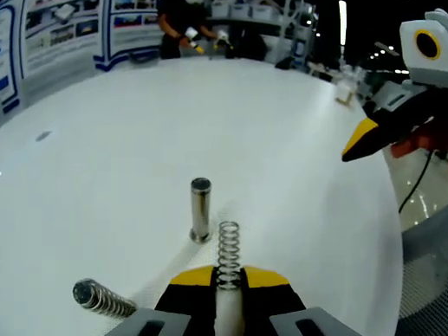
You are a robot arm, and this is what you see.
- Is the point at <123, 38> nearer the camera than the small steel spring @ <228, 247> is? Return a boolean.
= False
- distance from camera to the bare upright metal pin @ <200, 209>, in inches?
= 4
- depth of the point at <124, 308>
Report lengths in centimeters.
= 7
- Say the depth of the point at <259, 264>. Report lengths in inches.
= 5
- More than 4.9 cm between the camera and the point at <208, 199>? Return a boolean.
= True
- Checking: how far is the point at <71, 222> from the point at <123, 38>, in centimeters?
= 230
